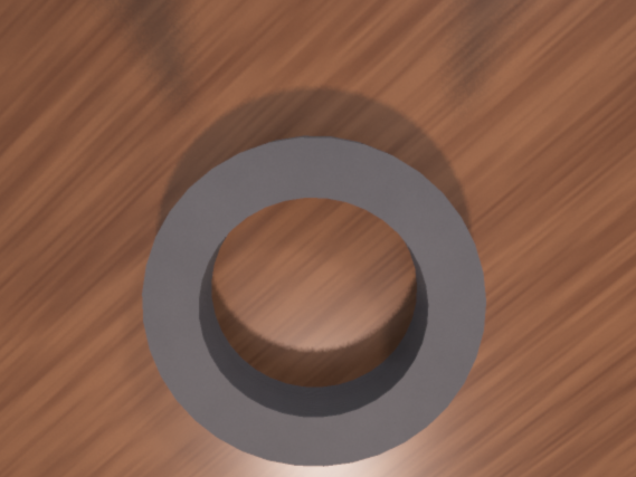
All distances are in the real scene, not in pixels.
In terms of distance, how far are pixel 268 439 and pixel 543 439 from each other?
0.354 ft

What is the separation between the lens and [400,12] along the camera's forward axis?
0.664ft

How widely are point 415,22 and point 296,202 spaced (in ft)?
0.24

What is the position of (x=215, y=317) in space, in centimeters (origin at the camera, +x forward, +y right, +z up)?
(22.1, -3.8, -3.0)

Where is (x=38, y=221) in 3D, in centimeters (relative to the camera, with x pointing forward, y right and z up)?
(21.6, -10.2, 0.6)

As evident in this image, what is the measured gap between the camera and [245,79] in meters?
0.21

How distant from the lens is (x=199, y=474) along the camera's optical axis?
0.23 m

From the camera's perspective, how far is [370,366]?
0.23 metres

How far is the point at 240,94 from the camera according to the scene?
207 mm

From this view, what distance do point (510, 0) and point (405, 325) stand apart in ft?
0.39

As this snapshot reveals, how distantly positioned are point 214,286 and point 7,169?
8.5 centimetres

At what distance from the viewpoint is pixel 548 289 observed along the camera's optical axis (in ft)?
0.72

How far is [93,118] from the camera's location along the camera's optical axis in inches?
8.24

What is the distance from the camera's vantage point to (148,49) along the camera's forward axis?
205 millimetres

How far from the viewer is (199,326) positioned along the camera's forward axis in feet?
0.65

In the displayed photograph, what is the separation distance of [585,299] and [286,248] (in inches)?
4.38

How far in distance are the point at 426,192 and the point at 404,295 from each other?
0.05 m

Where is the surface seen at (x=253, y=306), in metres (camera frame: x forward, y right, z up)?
(0.222, -0.024, -0.025)
